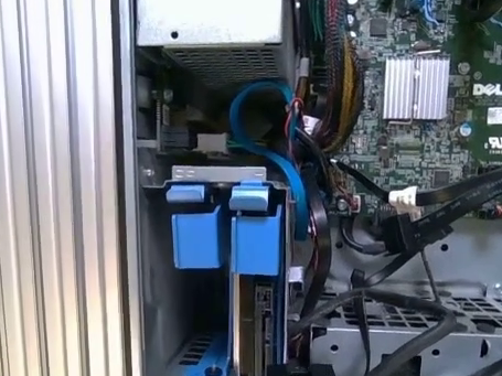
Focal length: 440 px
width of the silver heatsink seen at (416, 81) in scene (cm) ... 4.4
